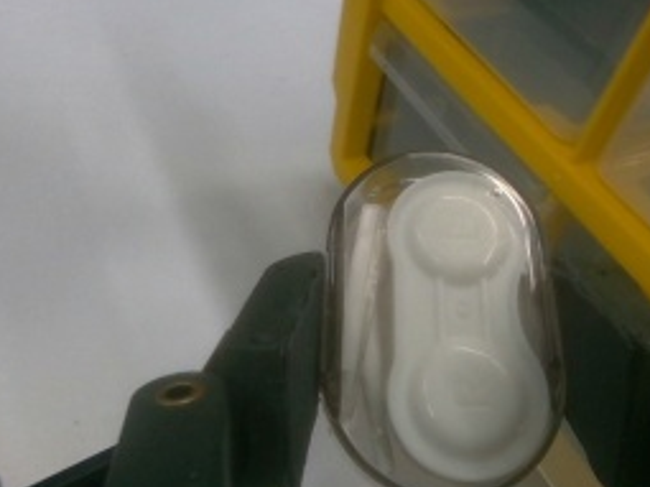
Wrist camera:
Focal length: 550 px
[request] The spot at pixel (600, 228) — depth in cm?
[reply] 16.4 centimetres
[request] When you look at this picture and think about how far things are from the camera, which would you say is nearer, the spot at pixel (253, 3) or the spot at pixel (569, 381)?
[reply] the spot at pixel (569, 381)
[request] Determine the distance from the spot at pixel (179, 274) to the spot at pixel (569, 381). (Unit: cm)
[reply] 22.2 centimetres
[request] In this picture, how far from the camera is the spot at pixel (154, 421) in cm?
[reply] 6.3 centimetres
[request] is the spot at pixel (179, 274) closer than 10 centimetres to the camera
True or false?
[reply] false
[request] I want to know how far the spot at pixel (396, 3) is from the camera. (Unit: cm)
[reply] 23.3 centimetres
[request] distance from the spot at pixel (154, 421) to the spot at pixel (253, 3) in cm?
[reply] 44.3 centimetres
